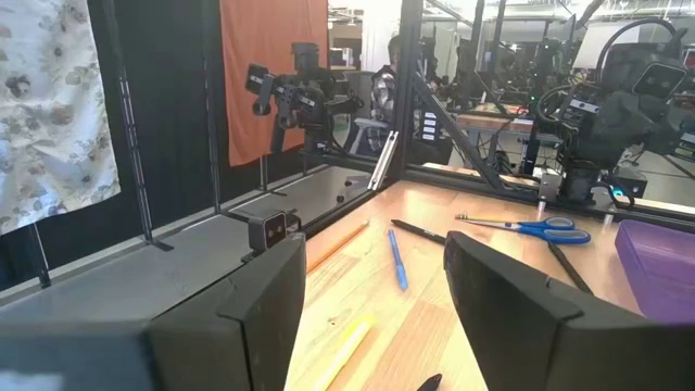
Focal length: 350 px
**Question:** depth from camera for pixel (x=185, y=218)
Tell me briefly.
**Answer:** The range from the camera to pixel (x=185, y=218) is 2307 mm.

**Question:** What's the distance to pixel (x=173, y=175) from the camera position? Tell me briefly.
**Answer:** Measured from the camera, pixel (x=173, y=175) is 2173 mm away.

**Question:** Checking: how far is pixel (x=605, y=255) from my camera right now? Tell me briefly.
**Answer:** The distance from the camera to pixel (x=605, y=255) is 503 mm.

